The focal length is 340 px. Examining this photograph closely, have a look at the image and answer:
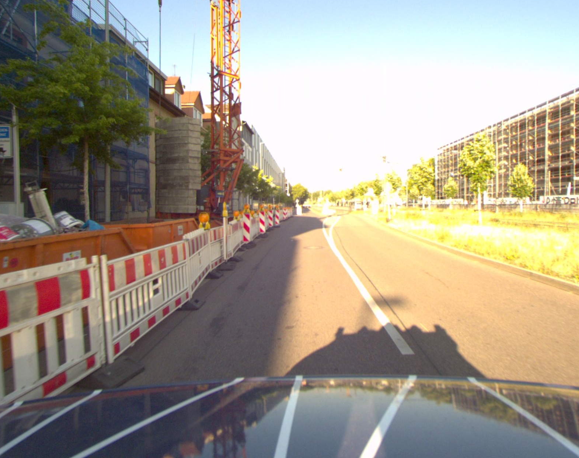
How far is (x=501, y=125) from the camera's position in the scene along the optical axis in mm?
76228

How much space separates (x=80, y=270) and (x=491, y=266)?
26.0 ft

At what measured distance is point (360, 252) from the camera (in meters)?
11.2

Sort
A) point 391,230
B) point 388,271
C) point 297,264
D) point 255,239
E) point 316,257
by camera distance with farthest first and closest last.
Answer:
1. point 391,230
2. point 255,239
3. point 316,257
4. point 297,264
5. point 388,271

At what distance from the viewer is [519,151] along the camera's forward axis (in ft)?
220

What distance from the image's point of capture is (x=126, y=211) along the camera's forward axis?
725 inches

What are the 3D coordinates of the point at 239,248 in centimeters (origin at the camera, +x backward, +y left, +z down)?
(-1178, 171, 64)

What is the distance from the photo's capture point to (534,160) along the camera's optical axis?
76.6 meters

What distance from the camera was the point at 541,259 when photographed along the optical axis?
7.91m

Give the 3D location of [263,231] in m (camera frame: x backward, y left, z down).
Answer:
(-16.59, 1.24, 0.06)

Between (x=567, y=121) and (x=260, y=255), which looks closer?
(x=260, y=255)

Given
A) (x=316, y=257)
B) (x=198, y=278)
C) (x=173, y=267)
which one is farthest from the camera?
(x=316, y=257)

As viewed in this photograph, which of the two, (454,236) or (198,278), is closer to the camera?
(198,278)

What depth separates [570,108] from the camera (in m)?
58.2

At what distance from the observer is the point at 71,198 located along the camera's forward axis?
46.2 feet

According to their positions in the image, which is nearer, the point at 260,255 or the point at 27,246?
the point at 27,246

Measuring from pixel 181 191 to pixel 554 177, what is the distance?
6894 centimetres

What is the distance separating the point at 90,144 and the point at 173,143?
480 cm

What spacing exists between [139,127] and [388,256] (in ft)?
27.1

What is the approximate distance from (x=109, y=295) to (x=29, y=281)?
1023 mm

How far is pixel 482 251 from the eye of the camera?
9.97 meters

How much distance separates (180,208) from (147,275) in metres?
10.2

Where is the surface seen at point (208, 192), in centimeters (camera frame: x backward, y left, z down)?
(-1675, 402, -185)
